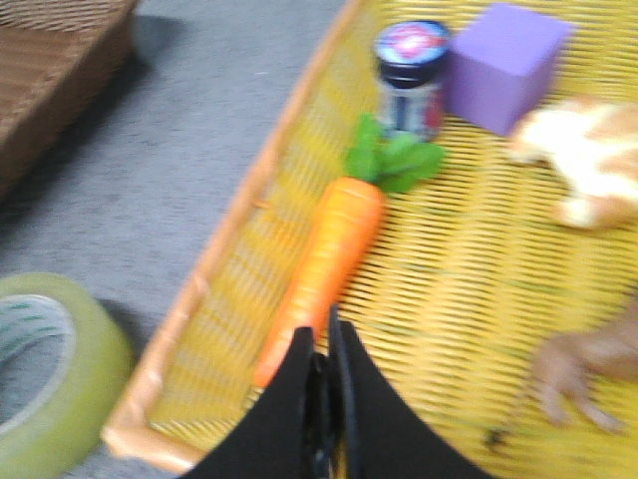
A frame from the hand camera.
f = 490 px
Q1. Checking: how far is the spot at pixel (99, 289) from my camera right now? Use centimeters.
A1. 34.0

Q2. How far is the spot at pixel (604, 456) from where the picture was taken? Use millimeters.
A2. 244

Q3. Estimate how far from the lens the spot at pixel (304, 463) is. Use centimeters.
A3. 6.6

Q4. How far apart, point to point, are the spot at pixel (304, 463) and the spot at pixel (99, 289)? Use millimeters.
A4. 311

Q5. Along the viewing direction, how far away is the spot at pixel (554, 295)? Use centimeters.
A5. 29.8

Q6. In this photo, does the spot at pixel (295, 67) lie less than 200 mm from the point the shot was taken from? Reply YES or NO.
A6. NO

